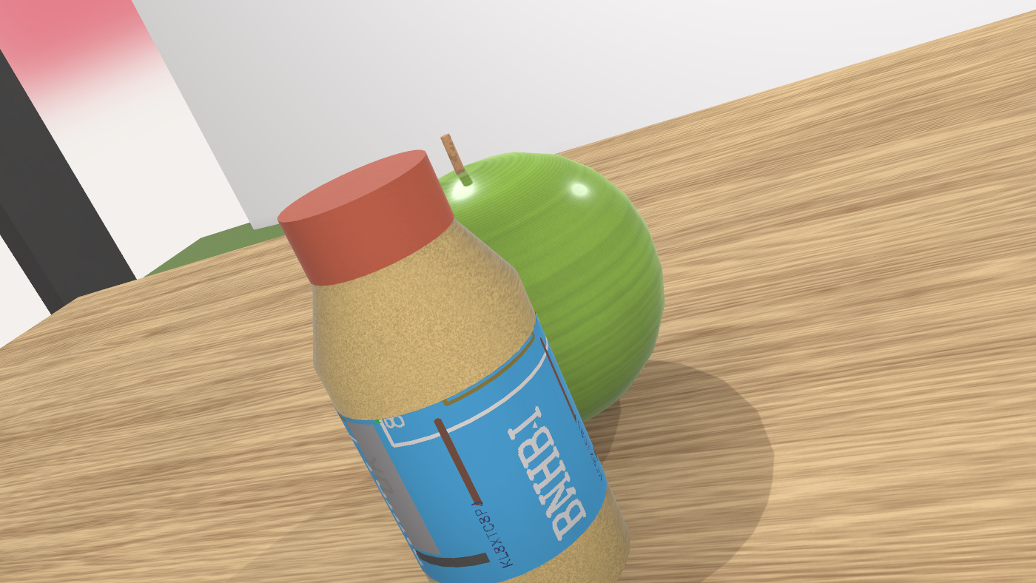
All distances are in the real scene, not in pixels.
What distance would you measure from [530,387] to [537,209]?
0.190 ft

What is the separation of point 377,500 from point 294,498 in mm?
35

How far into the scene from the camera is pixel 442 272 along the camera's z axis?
16.5 centimetres

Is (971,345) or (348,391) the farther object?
(971,345)

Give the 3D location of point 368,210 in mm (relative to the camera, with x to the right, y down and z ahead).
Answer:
(-26, -14, 159)

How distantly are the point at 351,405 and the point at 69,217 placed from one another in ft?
6.74

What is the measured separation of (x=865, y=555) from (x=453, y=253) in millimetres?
93

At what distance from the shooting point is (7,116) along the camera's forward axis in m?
1.91

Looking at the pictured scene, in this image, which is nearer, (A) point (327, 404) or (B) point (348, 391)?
(B) point (348, 391)

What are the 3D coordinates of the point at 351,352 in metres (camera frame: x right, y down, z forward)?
(-0.029, 0.011, 0.164)

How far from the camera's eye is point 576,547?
18.1 centimetres

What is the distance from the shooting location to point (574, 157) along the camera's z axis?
51.5 cm

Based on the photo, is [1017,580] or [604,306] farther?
[604,306]

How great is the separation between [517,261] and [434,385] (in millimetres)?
56

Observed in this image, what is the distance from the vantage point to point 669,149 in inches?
17.95

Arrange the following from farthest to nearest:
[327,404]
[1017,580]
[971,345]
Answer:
[327,404] → [971,345] → [1017,580]

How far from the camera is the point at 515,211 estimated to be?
0.22 m

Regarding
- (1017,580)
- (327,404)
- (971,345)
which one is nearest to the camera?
(1017,580)

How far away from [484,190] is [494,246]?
0.056 feet

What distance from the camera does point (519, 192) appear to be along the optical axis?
0.22m

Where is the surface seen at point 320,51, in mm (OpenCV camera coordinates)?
(-1060, -1290, 4978)

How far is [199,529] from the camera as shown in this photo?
0.929ft

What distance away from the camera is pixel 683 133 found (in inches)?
18.61
